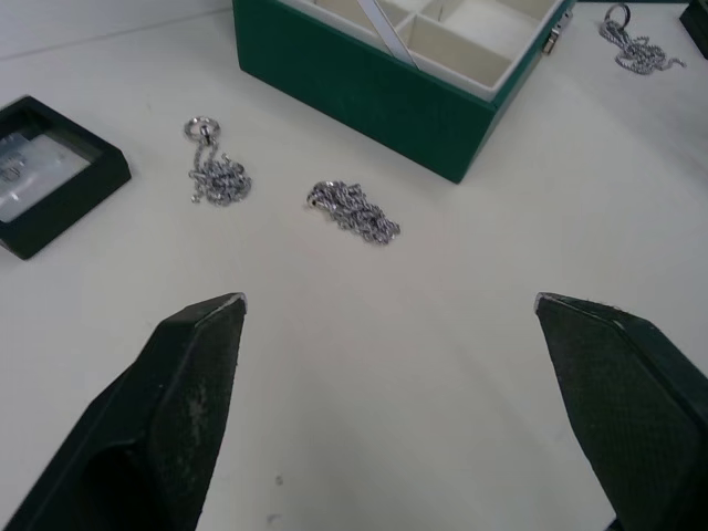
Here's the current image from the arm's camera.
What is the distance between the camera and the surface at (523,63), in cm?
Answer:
24.1cm
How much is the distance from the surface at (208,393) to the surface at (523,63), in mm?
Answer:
244mm
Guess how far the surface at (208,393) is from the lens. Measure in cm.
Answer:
7.5cm
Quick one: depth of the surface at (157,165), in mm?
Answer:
243mm
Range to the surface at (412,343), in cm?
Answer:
20.4cm
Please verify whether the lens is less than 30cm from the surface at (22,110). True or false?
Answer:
true
